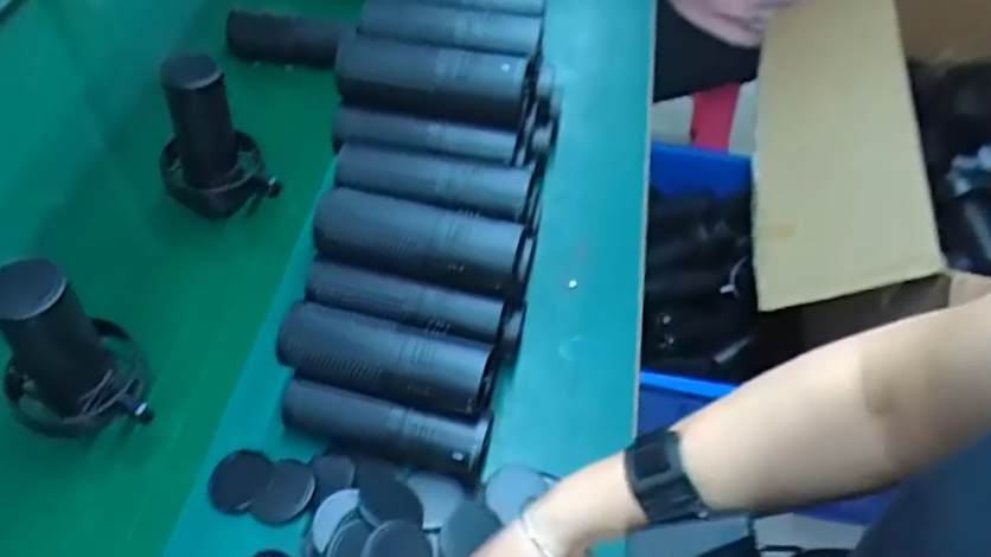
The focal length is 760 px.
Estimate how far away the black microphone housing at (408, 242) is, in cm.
60.8
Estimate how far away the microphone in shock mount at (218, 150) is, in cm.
73.8
